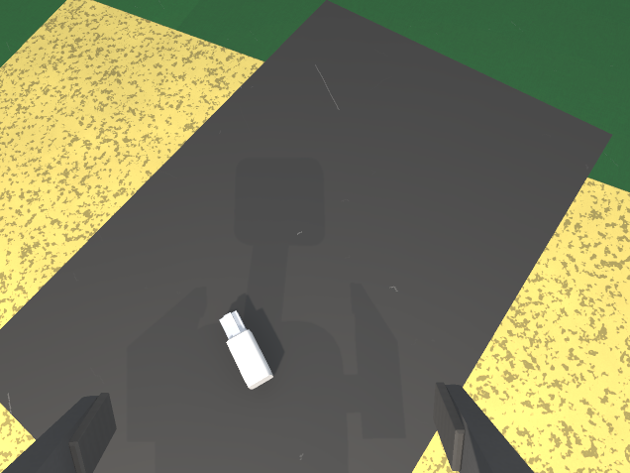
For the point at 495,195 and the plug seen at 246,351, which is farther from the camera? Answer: point at 495,195
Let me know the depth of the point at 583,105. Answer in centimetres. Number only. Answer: 118.4
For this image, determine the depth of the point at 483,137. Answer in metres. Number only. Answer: 0.337
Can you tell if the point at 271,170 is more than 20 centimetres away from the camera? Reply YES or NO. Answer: YES.
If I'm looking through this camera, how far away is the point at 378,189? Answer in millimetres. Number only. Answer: 324
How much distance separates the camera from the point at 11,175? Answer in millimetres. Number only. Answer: 348
